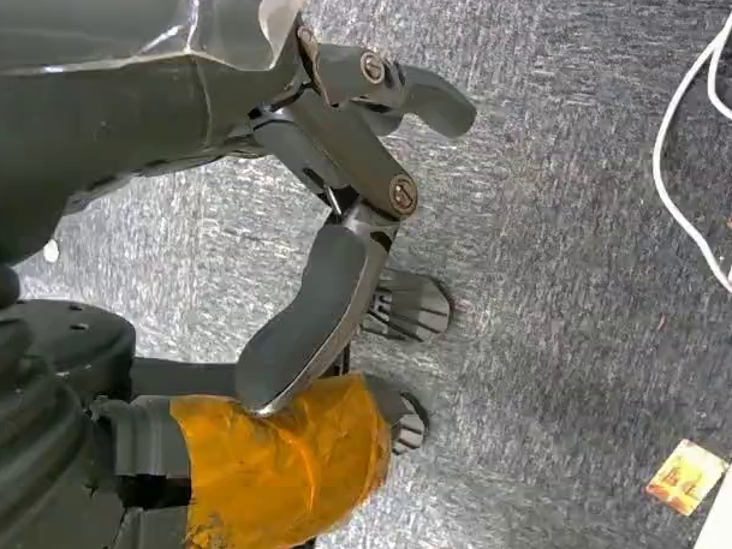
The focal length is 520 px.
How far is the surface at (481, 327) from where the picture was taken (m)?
Around 0.681 m
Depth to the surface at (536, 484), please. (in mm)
Around 676 mm
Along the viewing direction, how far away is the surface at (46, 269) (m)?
Around 1.103 m
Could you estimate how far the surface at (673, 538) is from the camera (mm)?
Around 606 mm
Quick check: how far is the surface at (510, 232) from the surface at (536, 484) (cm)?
Around 34.0 cm
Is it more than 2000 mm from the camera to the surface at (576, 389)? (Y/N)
N
